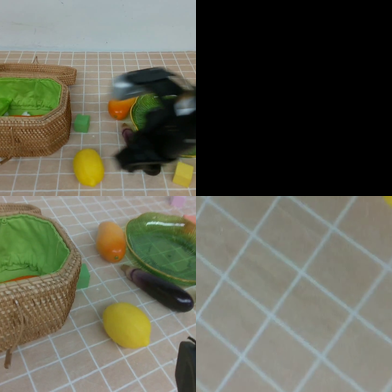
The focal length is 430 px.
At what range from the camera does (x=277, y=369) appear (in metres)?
0.333

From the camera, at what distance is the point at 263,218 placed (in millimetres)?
338

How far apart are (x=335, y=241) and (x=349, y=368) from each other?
0.094 metres

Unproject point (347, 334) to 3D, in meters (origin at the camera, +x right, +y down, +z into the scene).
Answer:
(0.039, 0.030, 0.319)

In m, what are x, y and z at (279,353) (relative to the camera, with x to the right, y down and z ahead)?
(-0.012, 0.046, 0.333)

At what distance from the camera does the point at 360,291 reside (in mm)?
318

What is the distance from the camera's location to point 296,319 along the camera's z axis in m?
0.330

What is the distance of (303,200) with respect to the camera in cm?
33.0

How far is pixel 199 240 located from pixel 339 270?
4.67 inches

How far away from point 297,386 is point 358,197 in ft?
0.485

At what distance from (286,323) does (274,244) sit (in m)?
0.062

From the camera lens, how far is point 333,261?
323 millimetres

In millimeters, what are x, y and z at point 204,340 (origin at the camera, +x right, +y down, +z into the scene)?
(-72, 37, 349)

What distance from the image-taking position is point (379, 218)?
0.314 metres

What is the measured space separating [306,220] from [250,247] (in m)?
0.050

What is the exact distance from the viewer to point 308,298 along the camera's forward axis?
1.074ft

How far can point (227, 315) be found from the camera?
0.344m
